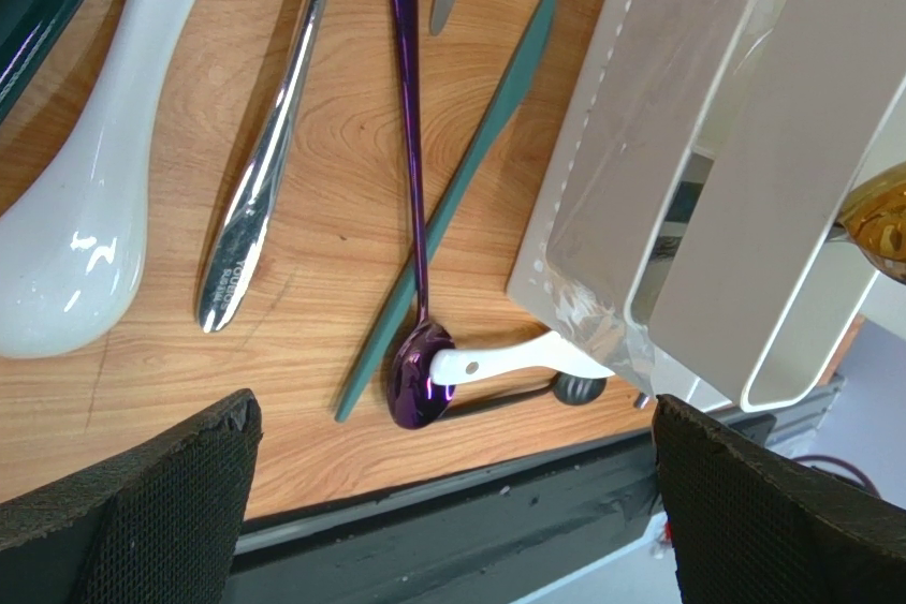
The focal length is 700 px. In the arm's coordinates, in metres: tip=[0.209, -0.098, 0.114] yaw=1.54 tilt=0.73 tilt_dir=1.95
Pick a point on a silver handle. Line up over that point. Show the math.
Silver handle: at (239, 239)
Spot straight below the gripper: (239, 226)
Error right in the image ≈ -0.001 m
Error up in the image ≈ -0.005 m
Image right, in the arm's axes = (cos(yaw), sin(yaw)) = (cos(1.54), sin(1.54)) = (0.031, 1.000)
Image up, in the arm's axes = (-sin(yaw), cos(yaw)) = (-1.000, 0.031)
Move = error right × image right + error up × image up = -0.001 × (0.031, 1.000) + (-0.005) × (-1.000, 0.031) = (0.005, -0.001) m
New position = tip + move = (0.209, -0.098) + (0.005, -0.001) = (0.214, -0.099) m
Length of the move = √(0.005² + (-0.001)²) = 0.005 m
Lined up already (within 0.02 m)? 0.005 < 0.02, so yes
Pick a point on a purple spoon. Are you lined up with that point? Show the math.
Purple spoon: at (417, 397)
Spot straight below the gripper: (239, 226)
Error right in the image ≈ 0.062 m
Error up in the image ≈ -0.103 m
Image right, in the arm's axes = (cos(yaw), sin(yaw)) = (cos(1.54), sin(1.54)) = (0.031, 1.000)
Image up, in the arm's axes = (-sin(yaw), cos(yaw)) = (-1.000, 0.031)
Move = error right × image right + error up × image up = 0.062 × (0.031, 1.000) + (-0.103) × (-1.000, 0.031) = (0.105, 0.059) m
New position = tip + move = (0.209, -0.098) + (0.105, 0.059) = (0.314, -0.039) m
Length of the move = √(0.105² + 0.059²) = 0.120 m
Lined up (within 0.02 m)? 0.120 ≥ 0.02, so no
